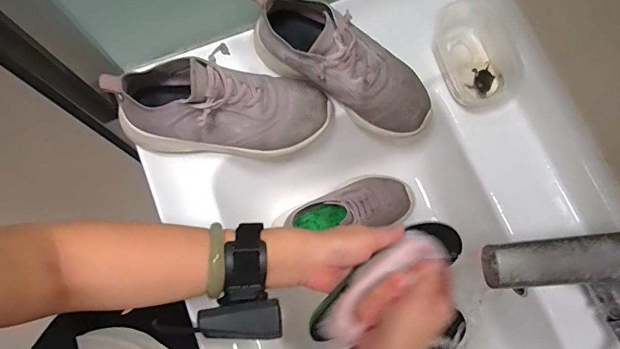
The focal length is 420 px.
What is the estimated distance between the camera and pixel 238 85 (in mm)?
445

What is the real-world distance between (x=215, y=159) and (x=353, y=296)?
0.236m

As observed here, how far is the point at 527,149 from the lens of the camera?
51.2cm

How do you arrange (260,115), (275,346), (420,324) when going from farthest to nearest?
(275,346) → (260,115) → (420,324)

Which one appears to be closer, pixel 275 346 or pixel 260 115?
pixel 260 115

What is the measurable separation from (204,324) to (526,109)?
44.2cm

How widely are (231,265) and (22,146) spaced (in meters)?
0.686

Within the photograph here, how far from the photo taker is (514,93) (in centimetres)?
50.5

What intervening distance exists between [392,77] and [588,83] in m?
0.255

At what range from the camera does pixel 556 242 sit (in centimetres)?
30.6

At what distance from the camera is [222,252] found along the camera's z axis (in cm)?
36.1

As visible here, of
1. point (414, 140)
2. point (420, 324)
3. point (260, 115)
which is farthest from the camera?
point (414, 140)

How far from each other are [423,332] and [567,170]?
0.999 feet

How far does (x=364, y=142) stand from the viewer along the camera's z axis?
604mm

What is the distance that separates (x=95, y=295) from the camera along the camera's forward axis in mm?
330

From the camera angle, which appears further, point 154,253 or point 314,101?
point 314,101

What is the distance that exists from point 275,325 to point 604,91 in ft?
1.570

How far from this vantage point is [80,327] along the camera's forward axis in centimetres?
40.7

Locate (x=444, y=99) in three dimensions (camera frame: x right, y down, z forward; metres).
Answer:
(0.173, -0.095, 0.524)

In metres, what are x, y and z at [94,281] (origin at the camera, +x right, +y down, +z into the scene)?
(-0.162, 0.082, 0.324)

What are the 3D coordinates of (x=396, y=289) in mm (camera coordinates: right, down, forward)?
(79, 104, 366)

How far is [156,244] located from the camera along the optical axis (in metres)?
0.345

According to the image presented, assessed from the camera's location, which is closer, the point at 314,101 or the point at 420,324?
the point at 420,324
